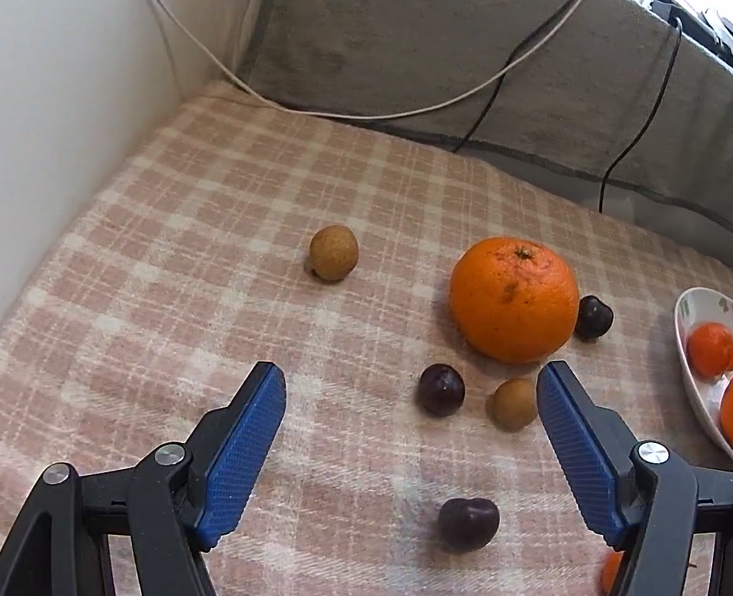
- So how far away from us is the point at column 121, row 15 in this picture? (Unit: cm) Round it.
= 17
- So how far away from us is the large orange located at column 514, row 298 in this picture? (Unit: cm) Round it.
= 20
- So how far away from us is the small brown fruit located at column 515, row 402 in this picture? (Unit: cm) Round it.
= 20
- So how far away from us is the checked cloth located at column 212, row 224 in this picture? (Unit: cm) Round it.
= 24
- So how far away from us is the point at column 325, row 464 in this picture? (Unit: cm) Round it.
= 17
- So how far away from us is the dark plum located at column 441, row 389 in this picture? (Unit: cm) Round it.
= 19
